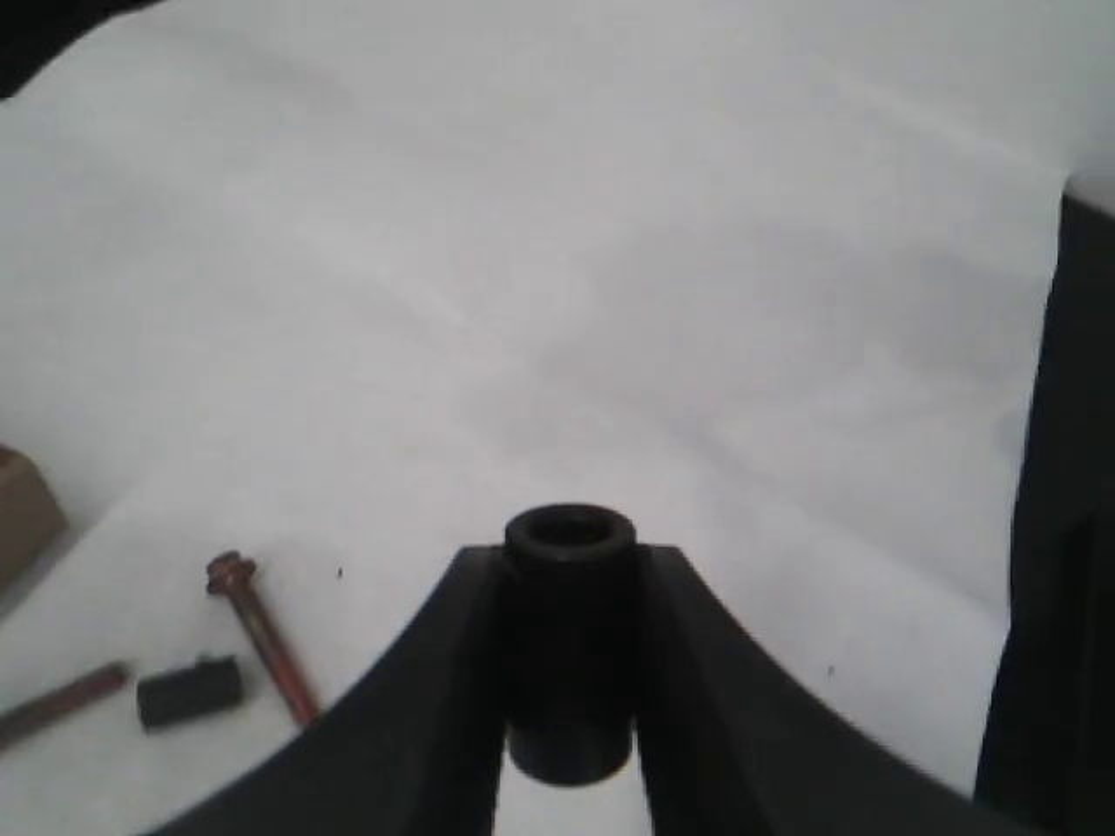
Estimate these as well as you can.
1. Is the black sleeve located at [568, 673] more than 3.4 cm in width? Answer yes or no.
No
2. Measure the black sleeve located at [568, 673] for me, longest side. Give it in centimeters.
3.5
